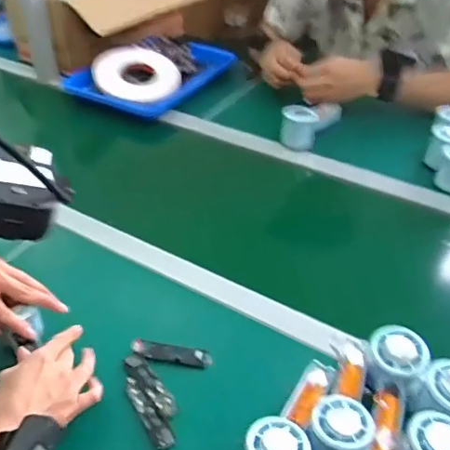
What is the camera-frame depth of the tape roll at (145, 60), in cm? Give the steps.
Edges: (92, 62), (181, 83)
Actual span across the line of sight ≈ 19.0 cm
Apparent span = √((181 - 92)² + (83 - 62)²) = 91 px
Focal length ≈ 520 px
Distance = focal length × actual span / apparent span = 520 × 19.0 / 91 = 108.6 cm
